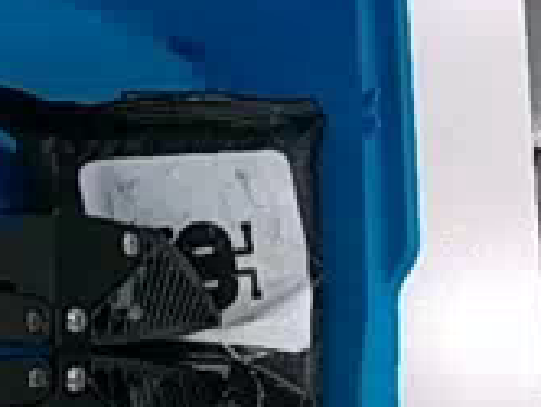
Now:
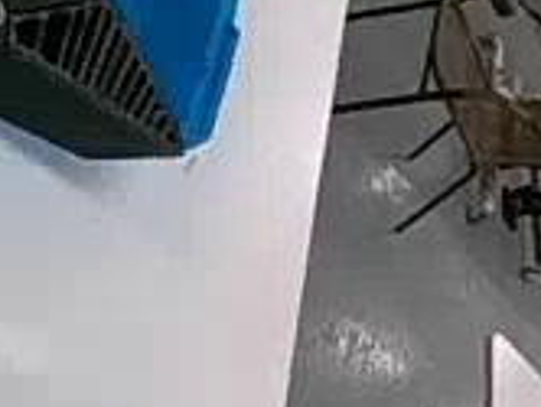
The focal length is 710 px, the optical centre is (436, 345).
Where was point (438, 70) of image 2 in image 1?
out of view
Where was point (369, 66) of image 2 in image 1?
out of view
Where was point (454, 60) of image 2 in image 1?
out of view
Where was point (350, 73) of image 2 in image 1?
out of view
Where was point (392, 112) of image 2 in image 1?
out of view
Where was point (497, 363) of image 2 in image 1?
out of view
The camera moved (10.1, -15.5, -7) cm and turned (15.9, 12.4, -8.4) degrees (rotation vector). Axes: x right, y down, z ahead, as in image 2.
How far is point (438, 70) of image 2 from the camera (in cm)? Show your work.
In image 1: out of view, so can't triangulate
Depth by eye ≈ 188.9 cm
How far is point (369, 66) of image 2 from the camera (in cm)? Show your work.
In image 1: out of view, so can't triangulate
Depth by eye ≈ 253.8 cm
